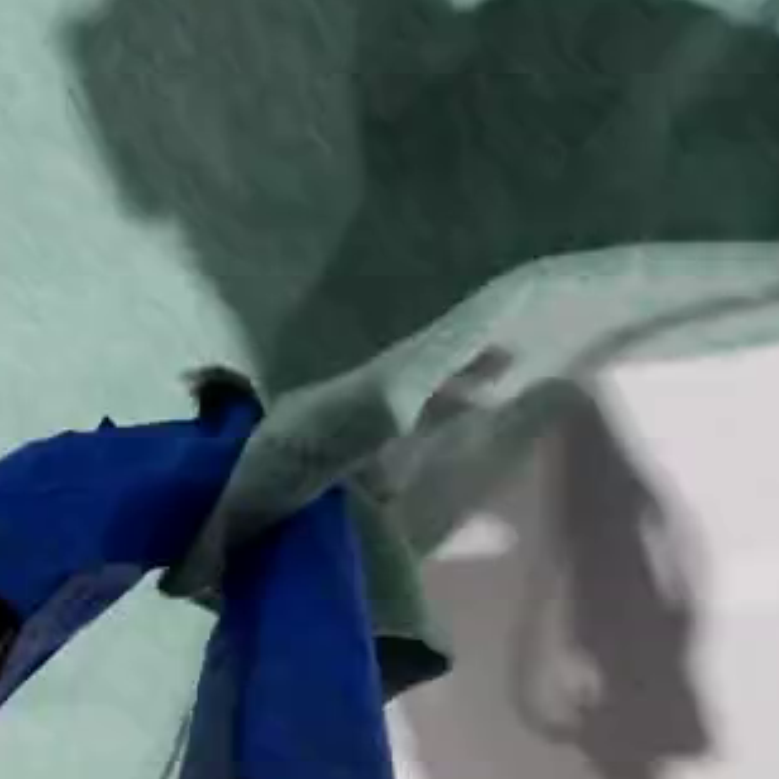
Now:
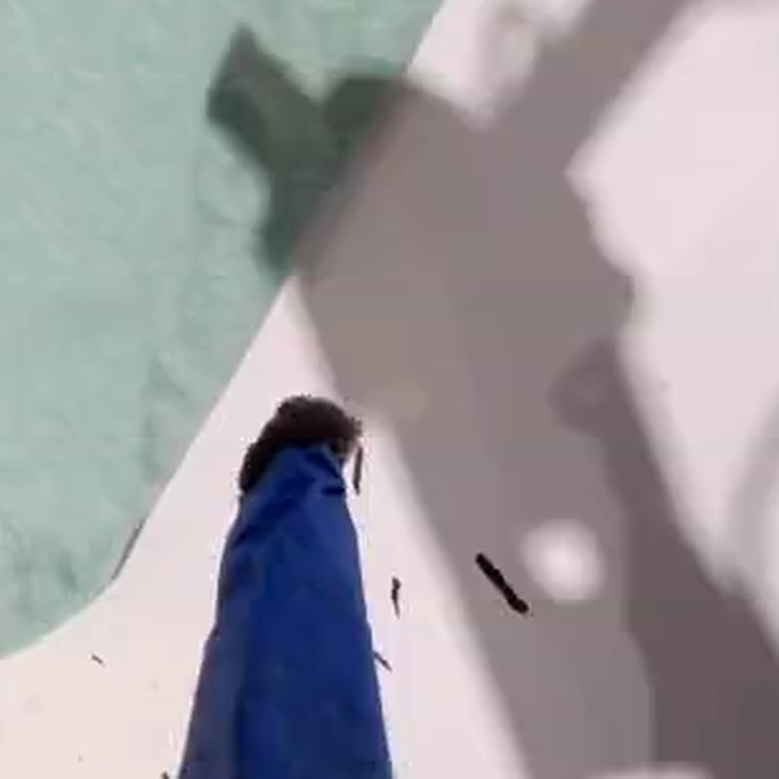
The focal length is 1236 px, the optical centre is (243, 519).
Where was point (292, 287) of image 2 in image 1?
hidden
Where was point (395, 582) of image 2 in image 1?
out of view
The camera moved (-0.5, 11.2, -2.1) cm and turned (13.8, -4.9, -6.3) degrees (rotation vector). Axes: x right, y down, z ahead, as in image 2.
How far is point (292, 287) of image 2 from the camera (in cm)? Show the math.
Match in image 1: hidden, so can't triangulate
Depth by eye ≈ 27.4 cm
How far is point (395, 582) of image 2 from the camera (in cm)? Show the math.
Match in image 1: out of view, so can't triangulate
Depth by eye ≈ 28.6 cm
